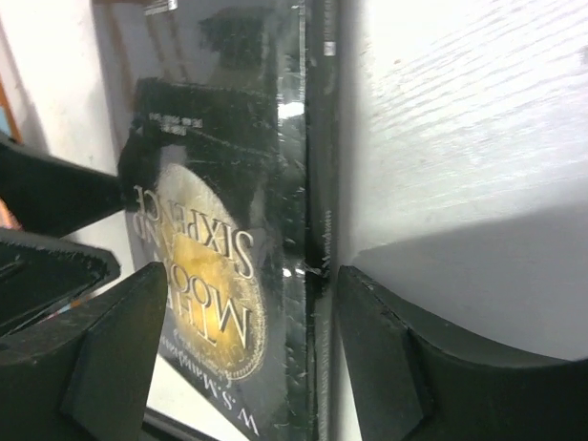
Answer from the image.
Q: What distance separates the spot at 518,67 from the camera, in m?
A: 0.098 m
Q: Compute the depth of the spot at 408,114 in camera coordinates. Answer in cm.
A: 11.9 cm
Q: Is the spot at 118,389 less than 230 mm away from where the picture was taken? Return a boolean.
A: true
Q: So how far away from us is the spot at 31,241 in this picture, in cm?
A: 15.6 cm
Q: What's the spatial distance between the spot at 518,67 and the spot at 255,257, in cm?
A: 10.3 cm
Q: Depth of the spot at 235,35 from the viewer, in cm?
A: 14.1 cm
